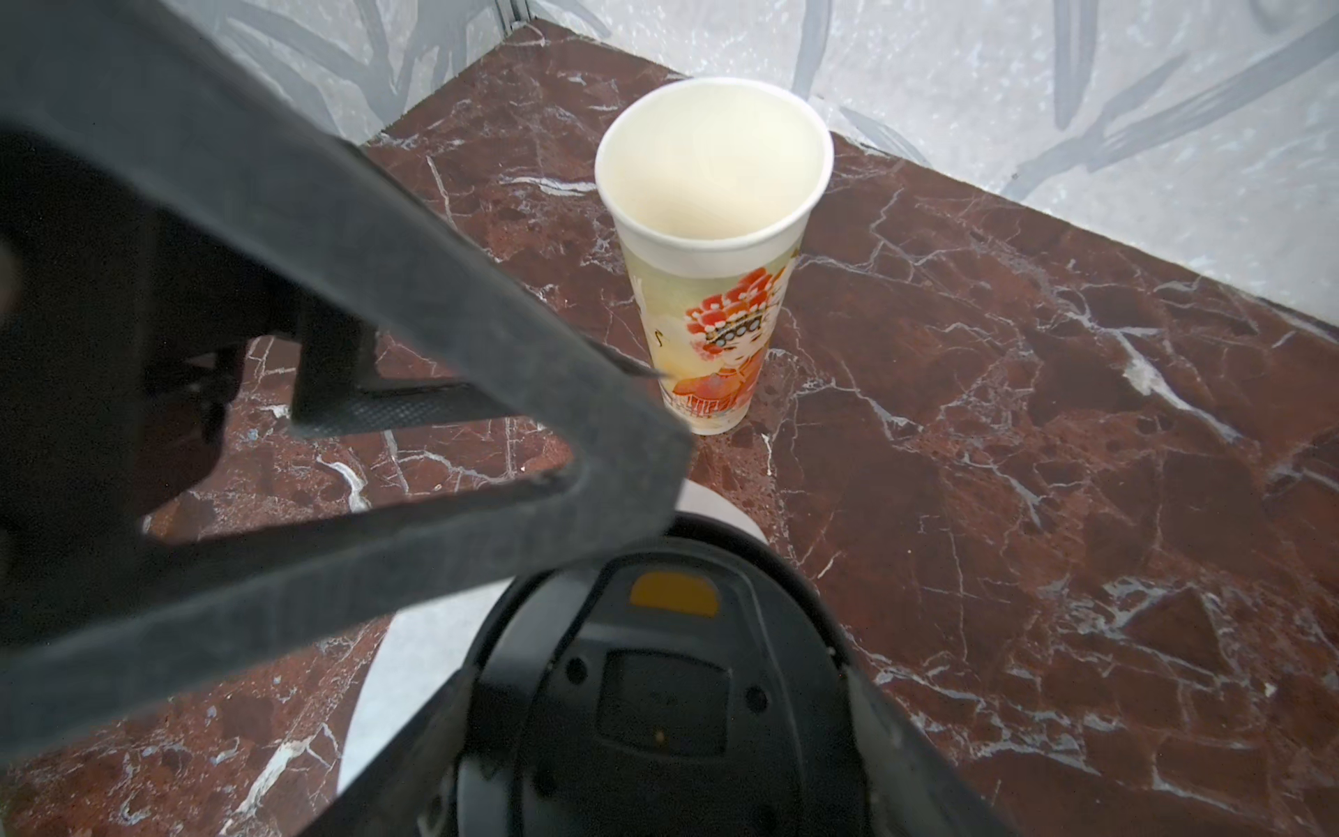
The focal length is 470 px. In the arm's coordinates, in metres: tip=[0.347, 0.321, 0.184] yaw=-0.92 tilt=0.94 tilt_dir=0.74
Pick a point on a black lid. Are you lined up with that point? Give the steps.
Black lid: at (653, 688)
Where the gripper would land, going straight down: (657, 690)
Offset right in the image ≈ 0.000 m
Offset up in the image ≈ 0.000 m
Image right, in the arm's axes = (cos(yaw), sin(yaw)) = (cos(-0.92), sin(-0.92)) = (0.606, -0.796)
Image up, in the arm's axes = (-sin(yaw), cos(yaw)) = (0.796, 0.606)
Move = offset right × image right + offset up × image up = 0.000 × (0.606, -0.796) + 0.000 × (0.796, 0.606) = (0.000, 0.000) m
Goal = tip + move = (0.347, 0.321) + (0.000, 0.000) = (0.347, 0.321) m
Distance to move = √(0.000² + 0.000²) = 0.000 m
Lined up (within 0.02 m)? 0.000 < 0.02, so yes
